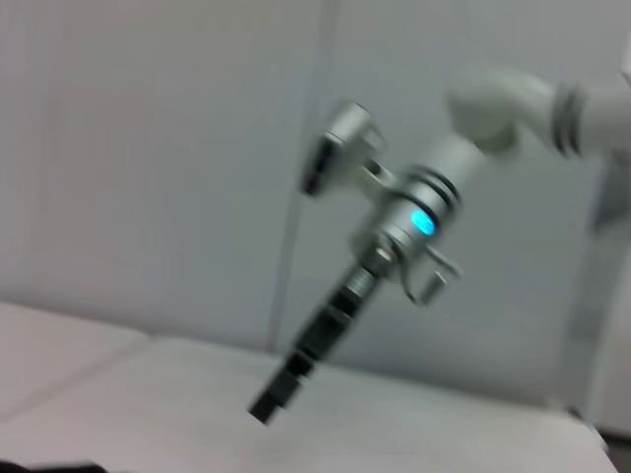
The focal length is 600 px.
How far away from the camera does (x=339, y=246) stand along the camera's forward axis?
81.7 cm

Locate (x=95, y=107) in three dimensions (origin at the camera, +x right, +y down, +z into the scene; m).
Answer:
(-0.301, -0.186, 0.854)

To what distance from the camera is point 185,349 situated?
0.804 metres

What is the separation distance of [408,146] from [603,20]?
0.884 ft

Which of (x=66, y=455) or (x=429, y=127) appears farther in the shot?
(x=429, y=127)

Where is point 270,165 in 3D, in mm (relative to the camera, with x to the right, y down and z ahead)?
(-52, -102, 817)

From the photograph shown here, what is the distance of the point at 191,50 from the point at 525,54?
1.415 ft

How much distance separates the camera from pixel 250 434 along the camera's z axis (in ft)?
1.919

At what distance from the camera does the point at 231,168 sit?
82.8 centimetres

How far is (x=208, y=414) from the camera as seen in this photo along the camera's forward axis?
0.615 metres

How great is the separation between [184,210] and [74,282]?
203 millimetres

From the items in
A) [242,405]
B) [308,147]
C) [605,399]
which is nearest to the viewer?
[242,405]

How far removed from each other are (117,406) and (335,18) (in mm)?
535

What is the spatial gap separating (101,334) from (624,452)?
6.823 feet

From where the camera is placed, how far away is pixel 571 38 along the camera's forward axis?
731 millimetres

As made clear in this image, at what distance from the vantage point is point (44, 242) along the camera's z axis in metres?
0.888

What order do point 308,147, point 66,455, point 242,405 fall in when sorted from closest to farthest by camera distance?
point 66,455 < point 242,405 < point 308,147

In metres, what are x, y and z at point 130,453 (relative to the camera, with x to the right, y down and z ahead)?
(-0.152, 0.183, 0.518)

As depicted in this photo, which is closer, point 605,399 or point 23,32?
point 23,32

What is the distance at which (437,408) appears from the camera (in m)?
0.723

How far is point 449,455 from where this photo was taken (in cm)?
60.0

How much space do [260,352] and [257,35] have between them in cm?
43.1

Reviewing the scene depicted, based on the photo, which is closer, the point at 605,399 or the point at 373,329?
the point at 373,329
